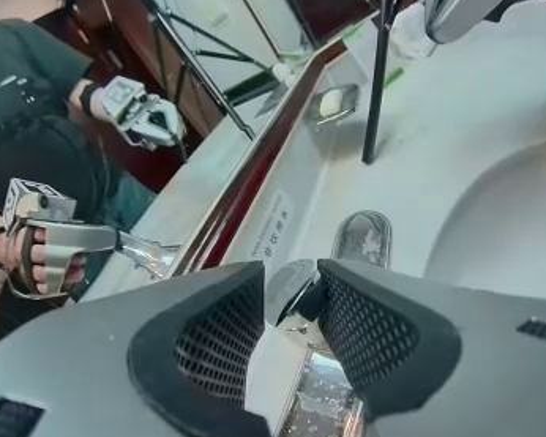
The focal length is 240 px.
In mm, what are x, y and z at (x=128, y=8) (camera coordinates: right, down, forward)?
(-984, -1259, 1002)

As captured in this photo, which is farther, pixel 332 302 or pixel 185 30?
pixel 185 30

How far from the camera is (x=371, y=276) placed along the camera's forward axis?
0.10 meters

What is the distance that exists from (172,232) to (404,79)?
2.072 ft

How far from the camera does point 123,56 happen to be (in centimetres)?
132.3

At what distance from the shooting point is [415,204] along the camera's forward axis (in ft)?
0.84

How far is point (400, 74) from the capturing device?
41.3 cm

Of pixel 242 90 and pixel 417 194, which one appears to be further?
pixel 242 90

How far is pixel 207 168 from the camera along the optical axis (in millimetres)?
699

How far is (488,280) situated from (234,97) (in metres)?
0.99

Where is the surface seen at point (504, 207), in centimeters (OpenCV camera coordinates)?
(24.1, 0.7, 19.3)

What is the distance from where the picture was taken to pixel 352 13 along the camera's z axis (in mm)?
525

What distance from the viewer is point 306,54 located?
0.44m

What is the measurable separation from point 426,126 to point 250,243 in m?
0.30

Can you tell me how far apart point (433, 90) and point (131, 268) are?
77.8cm

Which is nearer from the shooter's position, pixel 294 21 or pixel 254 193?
pixel 254 193

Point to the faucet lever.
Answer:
[316,412]

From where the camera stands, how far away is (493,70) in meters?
0.26
